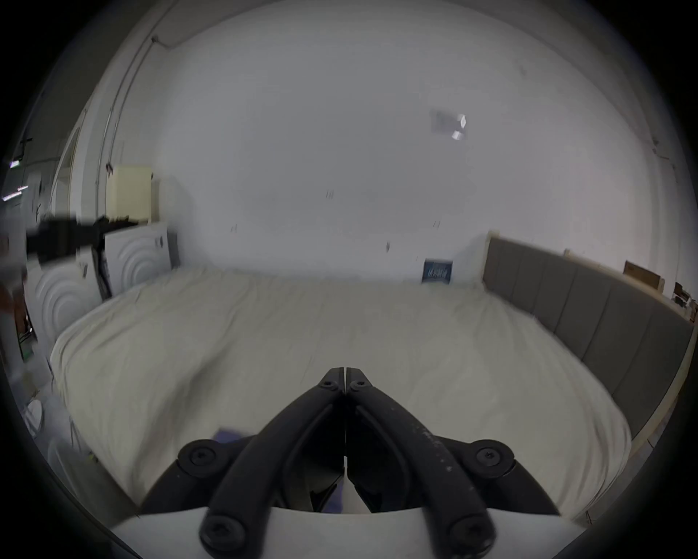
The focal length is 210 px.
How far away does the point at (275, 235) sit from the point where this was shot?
1184 mm

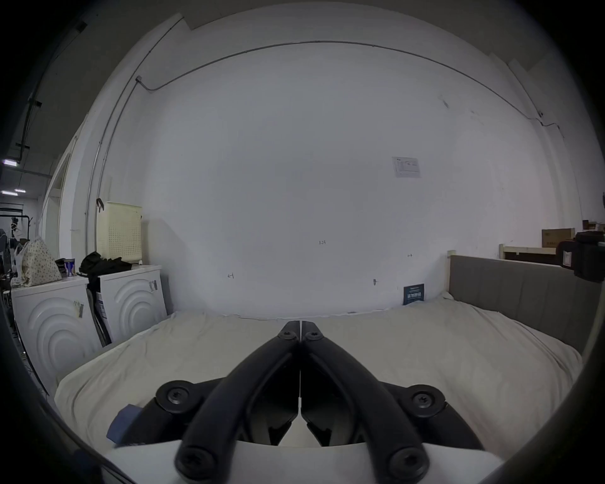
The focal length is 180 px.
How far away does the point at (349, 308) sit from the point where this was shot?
1127 mm

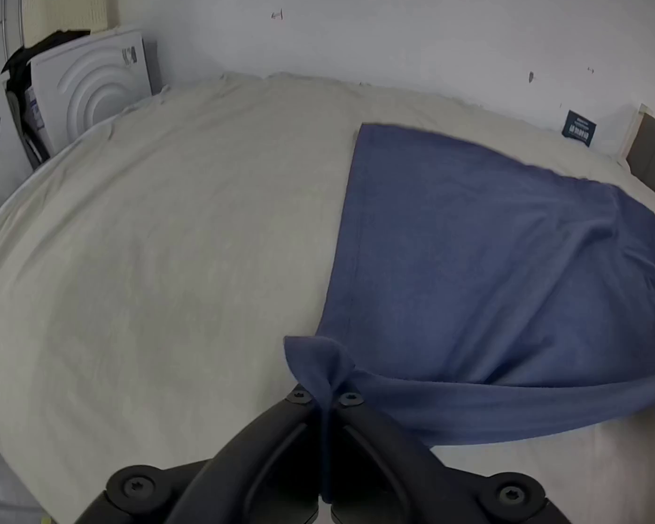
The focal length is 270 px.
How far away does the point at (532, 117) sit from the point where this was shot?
763 mm

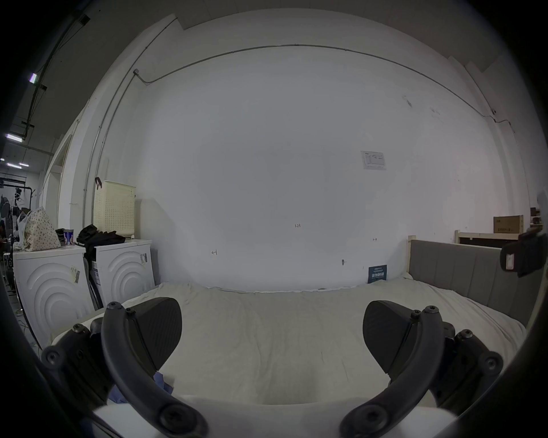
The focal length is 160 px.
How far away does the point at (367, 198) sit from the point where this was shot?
1125 mm

